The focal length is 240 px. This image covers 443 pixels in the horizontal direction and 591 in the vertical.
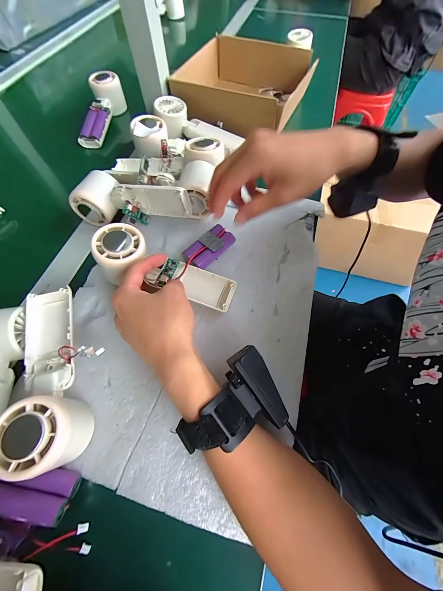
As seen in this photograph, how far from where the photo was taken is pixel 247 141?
216mm

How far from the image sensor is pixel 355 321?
1.282ft

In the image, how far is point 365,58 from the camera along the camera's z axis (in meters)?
0.968

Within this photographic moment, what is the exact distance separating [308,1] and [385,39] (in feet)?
1.093

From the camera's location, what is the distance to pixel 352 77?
101.6cm

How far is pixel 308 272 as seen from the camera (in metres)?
0.304

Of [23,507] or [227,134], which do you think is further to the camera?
[227,134]

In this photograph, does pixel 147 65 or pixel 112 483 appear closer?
pixel 112 483

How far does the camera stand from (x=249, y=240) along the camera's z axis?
32.9 cm

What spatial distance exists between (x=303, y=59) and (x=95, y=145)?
1.418 feet

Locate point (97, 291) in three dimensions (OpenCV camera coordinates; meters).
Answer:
(-0.153, -0.006, 0.298)

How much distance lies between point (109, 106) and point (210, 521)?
0.647 meters

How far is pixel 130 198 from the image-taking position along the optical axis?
1.064 feet

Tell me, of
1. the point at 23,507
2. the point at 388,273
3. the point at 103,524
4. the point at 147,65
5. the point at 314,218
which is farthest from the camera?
the point at 388,273

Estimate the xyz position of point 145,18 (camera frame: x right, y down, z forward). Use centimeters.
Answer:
(-10.8, -39.1, 34.0)

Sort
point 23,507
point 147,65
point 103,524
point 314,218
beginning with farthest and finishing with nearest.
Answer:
point 147,65
point 314,218
point 103,524
point 23,507

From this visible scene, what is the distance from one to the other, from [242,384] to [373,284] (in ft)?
3.831

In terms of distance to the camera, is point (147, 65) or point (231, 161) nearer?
point (231, 161)

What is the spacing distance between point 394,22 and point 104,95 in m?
1.167

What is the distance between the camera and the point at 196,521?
199 millimetres

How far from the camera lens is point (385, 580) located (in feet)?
0.508

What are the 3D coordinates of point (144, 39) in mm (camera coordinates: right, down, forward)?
(-115, -384, 360)

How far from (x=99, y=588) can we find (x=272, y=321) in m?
0.276
